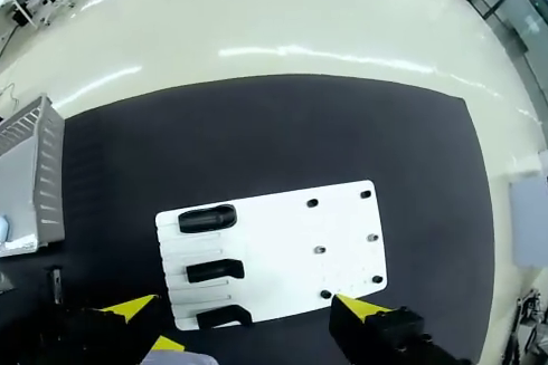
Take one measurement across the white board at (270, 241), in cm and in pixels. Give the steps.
True span ≈ 15.5 cm
Edge pixels: (264, 196), (281, 316)
Span in pixels = √((281 − 264)² + (316 − 196)²) = 121 px
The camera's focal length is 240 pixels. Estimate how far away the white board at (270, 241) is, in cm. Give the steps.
Distance from the camera = focal length × true span / span in pixels = 240 × 15.5 / 121 = 30.7 cm
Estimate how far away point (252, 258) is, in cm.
28.5
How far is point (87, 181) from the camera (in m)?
0.284
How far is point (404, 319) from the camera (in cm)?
6.9
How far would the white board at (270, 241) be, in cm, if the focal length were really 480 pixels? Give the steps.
Distance from the camera = focal length × true span / span in pixels = 480 × 15.5 / 121 = 61.5 cm
